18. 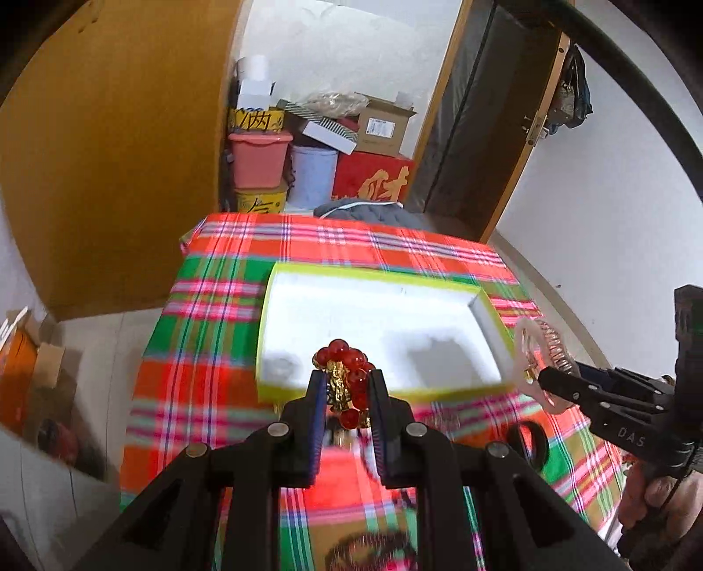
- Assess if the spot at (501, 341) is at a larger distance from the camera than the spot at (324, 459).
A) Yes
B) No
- A)
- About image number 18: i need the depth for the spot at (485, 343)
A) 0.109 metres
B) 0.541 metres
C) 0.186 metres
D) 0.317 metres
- D)
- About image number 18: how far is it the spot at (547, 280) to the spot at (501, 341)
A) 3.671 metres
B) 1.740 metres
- B)
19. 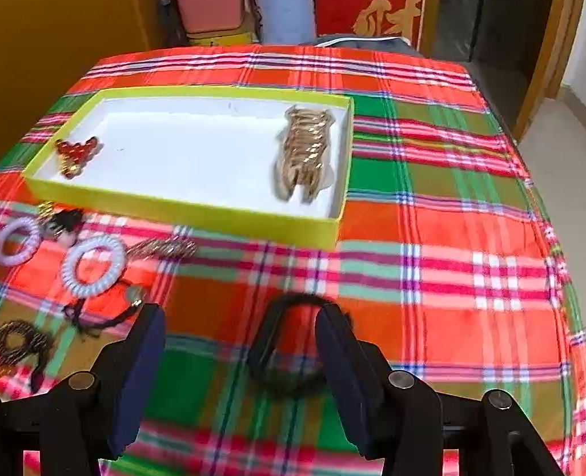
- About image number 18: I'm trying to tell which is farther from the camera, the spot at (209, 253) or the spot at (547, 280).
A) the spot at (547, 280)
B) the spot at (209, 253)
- A)
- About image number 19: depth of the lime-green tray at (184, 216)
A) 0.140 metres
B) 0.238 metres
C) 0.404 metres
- B)
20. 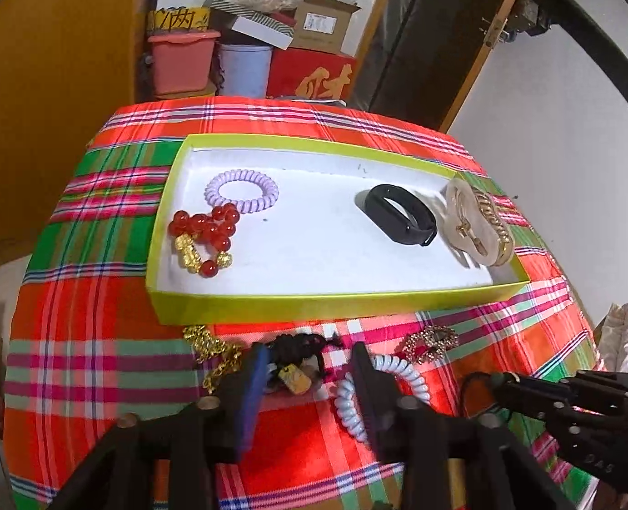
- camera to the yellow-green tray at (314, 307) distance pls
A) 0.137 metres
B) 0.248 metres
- A)
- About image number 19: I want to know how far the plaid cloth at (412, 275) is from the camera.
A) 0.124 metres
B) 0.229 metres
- B)
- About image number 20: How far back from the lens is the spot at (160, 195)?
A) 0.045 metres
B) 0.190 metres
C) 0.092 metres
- B)
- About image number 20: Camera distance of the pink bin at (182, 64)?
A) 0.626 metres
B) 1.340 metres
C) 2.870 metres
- A)
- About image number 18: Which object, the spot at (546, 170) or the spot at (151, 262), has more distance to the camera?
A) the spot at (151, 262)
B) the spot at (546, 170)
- B)
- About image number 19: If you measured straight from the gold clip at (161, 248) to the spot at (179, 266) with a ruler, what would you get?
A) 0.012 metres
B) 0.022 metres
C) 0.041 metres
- B)
